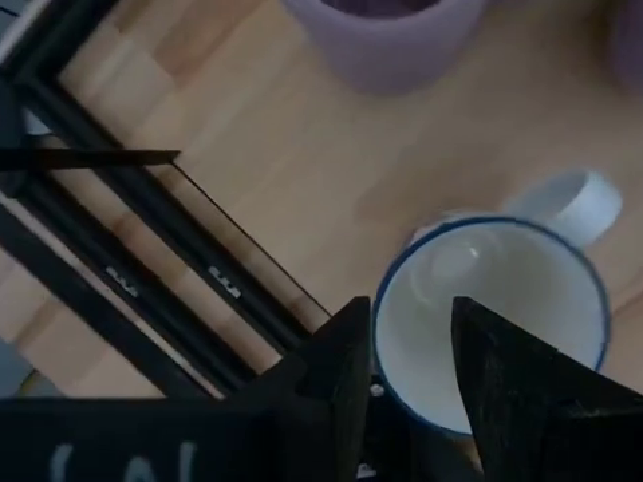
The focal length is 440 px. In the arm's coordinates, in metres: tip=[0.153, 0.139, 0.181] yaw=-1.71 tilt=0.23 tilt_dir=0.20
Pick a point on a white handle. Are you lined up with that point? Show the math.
White handle: at (574, 202)
Where the gripper would land: (417, 236)
Offset right in the image ≈ 0.055 m
Offset up in the image ≈ 0.027 m
Image right, in the arm's axes = (cos(yaw), sin(yaw)) = (cos(-1.71), sin(-1.71)) = (-0.139, -0.990)
Image up, in the arm's axes = (-sin(yaw), cos(yaw)) = (0.990, -0.139)
Move = offset right × image right + offset up × image up = 0.055 × (-0.139, -0.990) + 0.027 × (0.990, -0.139) = (0.019, -0.058) m
Target = tip + move = (0.153, 0.139) + (0.019, -0.058) = (0.172, 0.081) m
Length of the move = √(0.019² + (-0.058)²) = 0.061 m
Lined up (within 0.02 m)? 0.061 ≥ 0.02, so no
